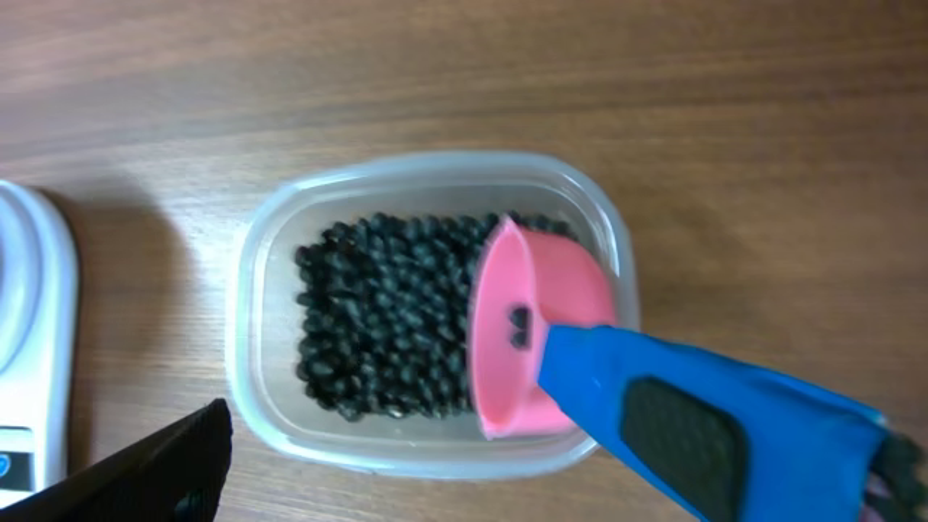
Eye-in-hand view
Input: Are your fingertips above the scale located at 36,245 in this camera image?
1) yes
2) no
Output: 2)
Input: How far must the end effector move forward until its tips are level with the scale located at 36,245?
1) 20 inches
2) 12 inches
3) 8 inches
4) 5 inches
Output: 3)
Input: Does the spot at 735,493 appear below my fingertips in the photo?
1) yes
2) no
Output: 1)
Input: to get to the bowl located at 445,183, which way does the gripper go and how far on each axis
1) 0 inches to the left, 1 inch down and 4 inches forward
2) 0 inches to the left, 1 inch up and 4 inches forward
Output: 2)
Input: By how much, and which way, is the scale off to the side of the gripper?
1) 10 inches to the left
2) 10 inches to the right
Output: 1)
